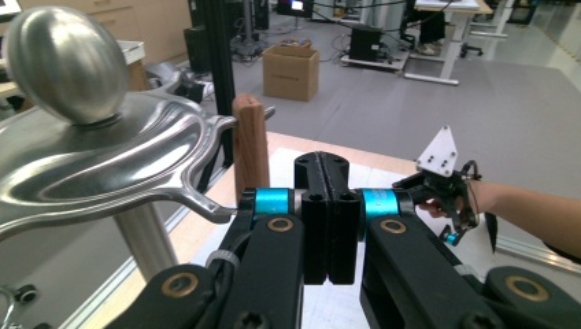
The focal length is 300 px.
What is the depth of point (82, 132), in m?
0.103
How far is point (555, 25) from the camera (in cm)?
435.1
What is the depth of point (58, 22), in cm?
8.7
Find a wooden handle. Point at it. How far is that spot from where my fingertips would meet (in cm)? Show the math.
Where the fingertips would meet: at (316, 183), depth ≈ 11.4 cm
Wooden handle: at (251, 151), depth ≈ 14.0 cm
Ahead = object depth - fingertip depth = 14.0 - 11.4 = 2.6 cm
Right of the fingertips ≈ -2.8 cm
Down from the fingertips ≈ -1.3 cm
Straight-line distance = √(ahead² + right² + down²) = √(2.6² + (-2.8)² + (-1.3)²) = 4.0 cm
